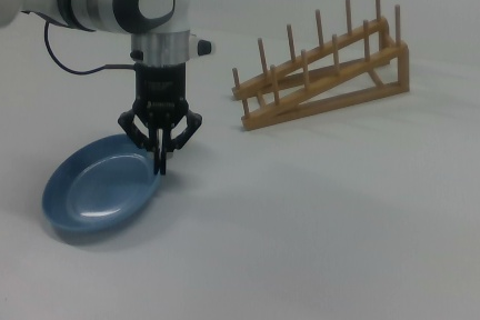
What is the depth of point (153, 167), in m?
1.043
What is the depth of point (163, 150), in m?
1.031
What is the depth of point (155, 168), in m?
1.039
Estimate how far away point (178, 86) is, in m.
0.998
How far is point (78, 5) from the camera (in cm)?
88.9
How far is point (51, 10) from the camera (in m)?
0.913
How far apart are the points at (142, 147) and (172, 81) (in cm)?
12.0
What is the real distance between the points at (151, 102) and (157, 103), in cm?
0.8
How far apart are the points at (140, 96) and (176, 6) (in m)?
0.145
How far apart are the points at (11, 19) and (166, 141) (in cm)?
37.2
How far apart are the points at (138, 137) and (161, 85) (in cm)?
10.0
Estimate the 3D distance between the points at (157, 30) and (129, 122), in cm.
15.8
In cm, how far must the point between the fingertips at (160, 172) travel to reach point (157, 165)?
2.1
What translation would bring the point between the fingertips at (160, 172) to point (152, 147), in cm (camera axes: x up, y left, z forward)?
4.2, 0.9, -2.3
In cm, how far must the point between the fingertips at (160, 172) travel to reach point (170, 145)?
5.2
